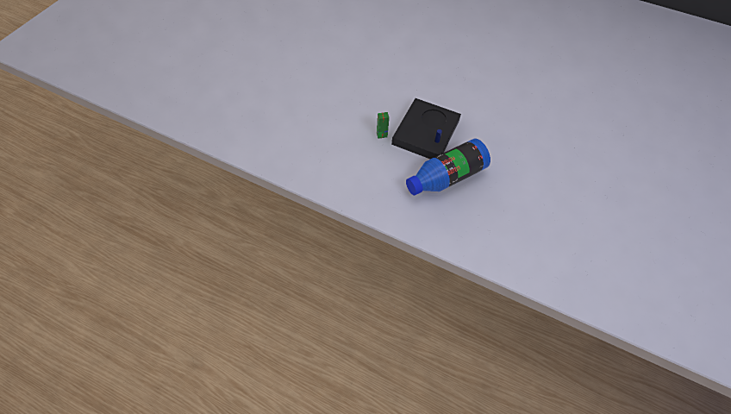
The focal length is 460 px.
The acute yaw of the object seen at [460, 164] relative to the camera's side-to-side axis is 30 degrees.
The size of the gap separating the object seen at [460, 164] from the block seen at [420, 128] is 7 mm.
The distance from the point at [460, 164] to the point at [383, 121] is 156 mm.
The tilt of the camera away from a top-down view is 32 degrees.
